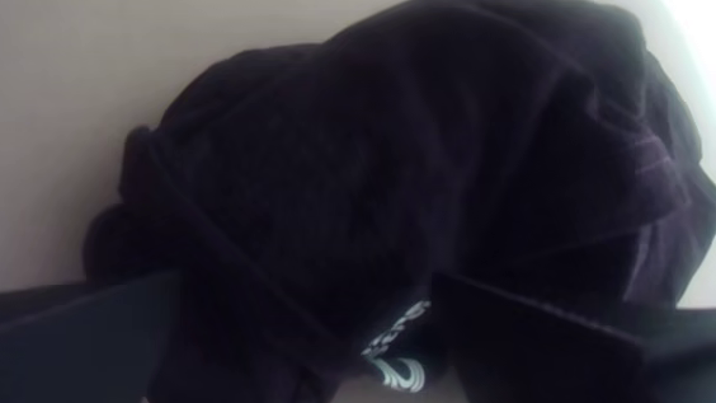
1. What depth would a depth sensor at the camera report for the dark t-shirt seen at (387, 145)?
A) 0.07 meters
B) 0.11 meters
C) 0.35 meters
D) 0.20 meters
B) 0.11 meters
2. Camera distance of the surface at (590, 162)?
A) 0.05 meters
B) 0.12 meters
B) 0.12 meters
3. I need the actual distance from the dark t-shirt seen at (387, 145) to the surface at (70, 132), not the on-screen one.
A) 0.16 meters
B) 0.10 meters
A) 0.16 meters
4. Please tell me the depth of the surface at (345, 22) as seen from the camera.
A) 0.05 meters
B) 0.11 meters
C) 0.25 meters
C) 0.25 meters
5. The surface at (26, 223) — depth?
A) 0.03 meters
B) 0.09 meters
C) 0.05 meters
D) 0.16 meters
D) 0.16 meters
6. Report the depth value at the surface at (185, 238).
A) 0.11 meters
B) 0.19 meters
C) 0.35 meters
A) 0.11 meters
